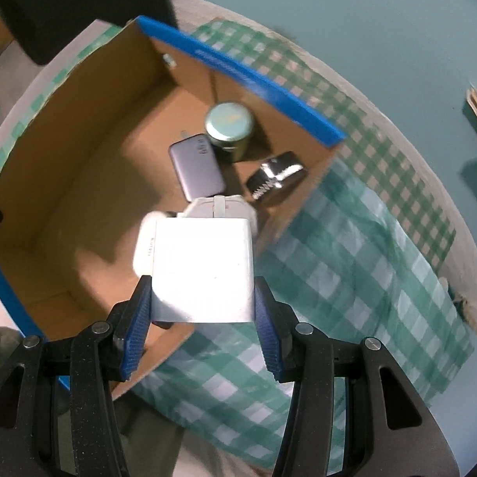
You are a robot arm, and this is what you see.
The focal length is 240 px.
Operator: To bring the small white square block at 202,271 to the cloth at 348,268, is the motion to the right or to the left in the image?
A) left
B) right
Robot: B
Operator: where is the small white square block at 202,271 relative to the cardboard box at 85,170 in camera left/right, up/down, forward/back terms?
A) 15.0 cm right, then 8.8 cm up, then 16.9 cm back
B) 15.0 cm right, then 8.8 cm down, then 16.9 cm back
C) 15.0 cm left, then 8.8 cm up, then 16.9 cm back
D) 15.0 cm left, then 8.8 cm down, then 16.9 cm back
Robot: B
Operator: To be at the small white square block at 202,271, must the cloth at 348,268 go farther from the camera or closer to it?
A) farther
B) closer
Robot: B
